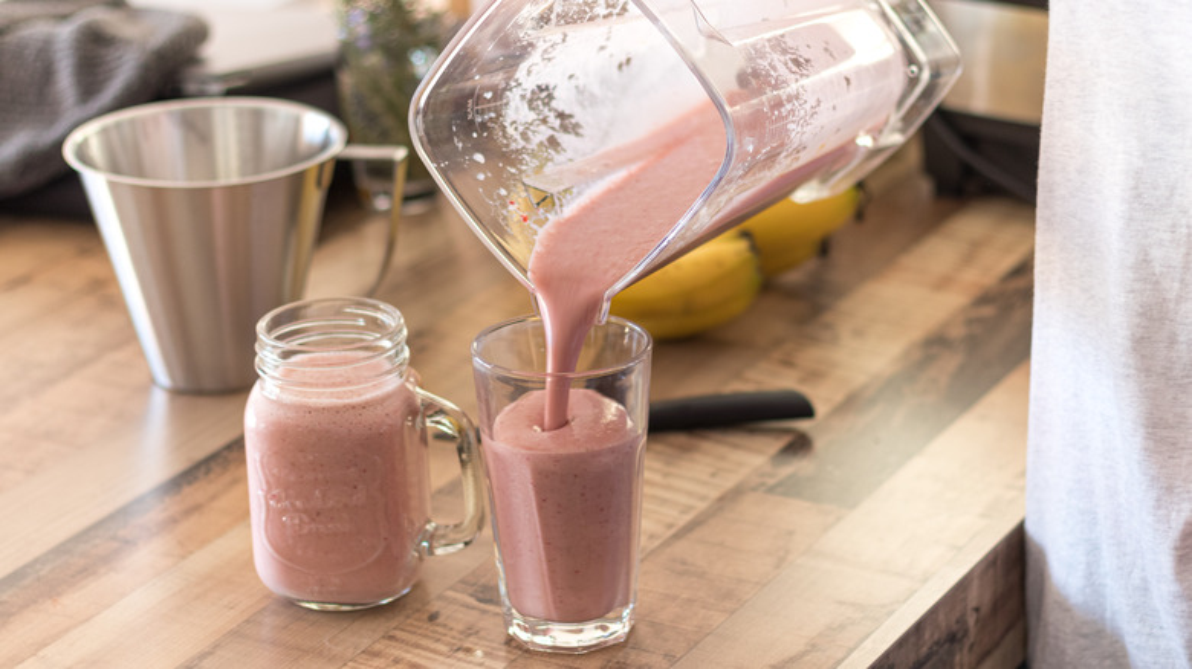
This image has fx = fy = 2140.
1. Which of these is closer to the viewer: the banana bunch @ <732, 266> or the tall glass tumbler?
In the depth comparison of the banana bunch @ <732, 266> and the tall glass tumbler, the closer one is the tall glass tumbler.
2. How far off is the spot at <84, 472> from the glass jar handle @ <468, 474>?
The real-world distance between the glass jar handle @ <468, 474> and the spot at <84, 472> is approximately 237 mm.
3. From where the camera is, is the spot at <84, 472> the more distant one compared to the spot at <340, 436>?
Yep
